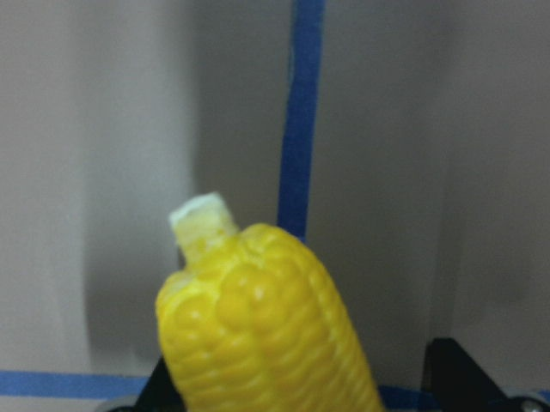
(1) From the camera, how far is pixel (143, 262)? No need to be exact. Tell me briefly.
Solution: 0.16 metres.
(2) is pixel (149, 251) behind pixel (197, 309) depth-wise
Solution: Yes
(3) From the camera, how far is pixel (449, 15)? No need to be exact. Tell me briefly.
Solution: Roughly 0.14 metres.
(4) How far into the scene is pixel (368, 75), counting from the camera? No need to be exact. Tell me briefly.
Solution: Somewhere near 0.14 metres.
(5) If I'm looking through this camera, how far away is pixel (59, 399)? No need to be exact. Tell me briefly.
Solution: Maybe 0.17 metres.
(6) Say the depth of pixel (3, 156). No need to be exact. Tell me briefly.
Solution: Somewhere near 0.14 metres.
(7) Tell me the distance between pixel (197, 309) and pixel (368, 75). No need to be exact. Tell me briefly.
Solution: About 0.10 metres.
